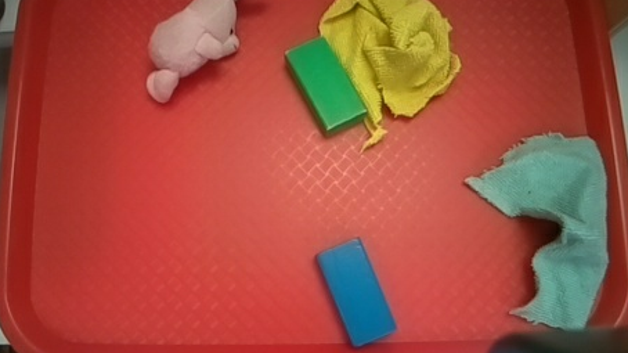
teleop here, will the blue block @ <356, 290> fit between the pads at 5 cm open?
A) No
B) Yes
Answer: B) Yes
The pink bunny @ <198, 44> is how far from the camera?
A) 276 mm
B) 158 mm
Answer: A) 276 mm
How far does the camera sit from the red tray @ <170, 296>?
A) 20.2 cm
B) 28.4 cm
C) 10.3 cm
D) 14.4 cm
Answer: B) 28.4 cm
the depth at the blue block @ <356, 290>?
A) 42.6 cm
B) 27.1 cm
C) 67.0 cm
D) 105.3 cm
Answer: B) 27.1 cm
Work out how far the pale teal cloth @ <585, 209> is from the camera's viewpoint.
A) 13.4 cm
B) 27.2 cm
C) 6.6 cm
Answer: B) 27.2 cm
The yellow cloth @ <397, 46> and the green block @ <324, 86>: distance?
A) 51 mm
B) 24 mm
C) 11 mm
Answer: A) 51 mm
